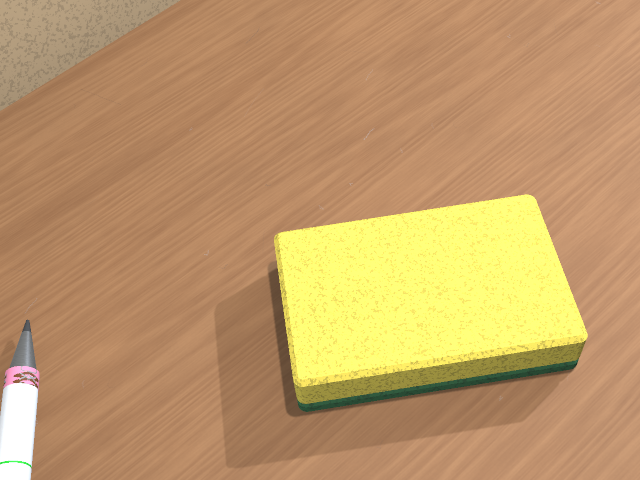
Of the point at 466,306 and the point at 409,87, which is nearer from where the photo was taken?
the point at 466,306

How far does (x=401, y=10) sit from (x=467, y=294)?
0.20 meters

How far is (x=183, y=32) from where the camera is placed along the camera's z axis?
0.46 metres

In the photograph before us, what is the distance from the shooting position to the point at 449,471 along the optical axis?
11.97 inches

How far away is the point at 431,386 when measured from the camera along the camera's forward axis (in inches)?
12.55

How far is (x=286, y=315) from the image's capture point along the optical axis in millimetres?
321

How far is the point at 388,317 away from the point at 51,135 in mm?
206

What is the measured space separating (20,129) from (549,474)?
11.68 inches

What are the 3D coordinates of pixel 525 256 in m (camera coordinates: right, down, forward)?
(0.080, 0.006, 0.328)

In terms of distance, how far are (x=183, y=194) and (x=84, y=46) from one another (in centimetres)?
11.6

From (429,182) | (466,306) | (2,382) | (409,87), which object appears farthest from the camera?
(409,87)

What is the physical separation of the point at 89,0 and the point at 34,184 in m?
0.10

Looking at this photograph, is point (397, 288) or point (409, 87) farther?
point (409, 87)

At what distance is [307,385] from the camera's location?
0.996ft

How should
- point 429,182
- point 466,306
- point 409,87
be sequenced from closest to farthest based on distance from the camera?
point 466,306 < point 429,182 < point 409,87

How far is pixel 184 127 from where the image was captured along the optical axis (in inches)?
16.36

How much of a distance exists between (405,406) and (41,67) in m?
0.26

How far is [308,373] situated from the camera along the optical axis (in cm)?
30.4

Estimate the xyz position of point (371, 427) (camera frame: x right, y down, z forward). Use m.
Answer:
(0.019, 0.070, 0.316)

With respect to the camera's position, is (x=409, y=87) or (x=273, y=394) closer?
(x=273, y=394)

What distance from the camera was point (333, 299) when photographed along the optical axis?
0.32 meters

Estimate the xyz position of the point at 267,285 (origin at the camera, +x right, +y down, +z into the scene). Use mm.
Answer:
(-22, 19, 357)

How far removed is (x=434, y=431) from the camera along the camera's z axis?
1.029 feet
